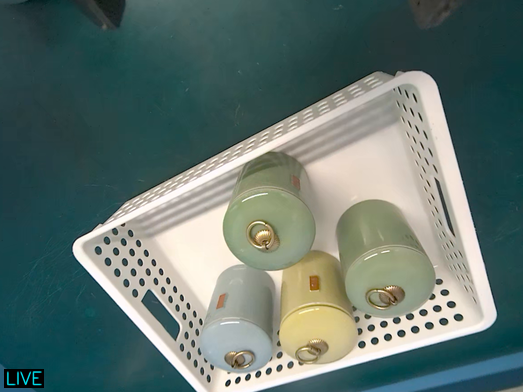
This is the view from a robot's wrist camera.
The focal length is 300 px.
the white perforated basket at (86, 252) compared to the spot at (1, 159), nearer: The white perforated basket at (86, 252)
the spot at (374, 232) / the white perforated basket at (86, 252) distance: 27.4 centimetres
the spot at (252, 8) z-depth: 25.9 centimetres
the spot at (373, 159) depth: 30.4 centimetres
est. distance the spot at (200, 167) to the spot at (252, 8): 14.3 centimetres
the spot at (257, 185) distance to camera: 24.8 centimetres
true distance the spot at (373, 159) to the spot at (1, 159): 40.8 centimetres
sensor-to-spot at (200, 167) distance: 30.7 centimetres
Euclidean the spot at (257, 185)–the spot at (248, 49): 11.9 centimetres
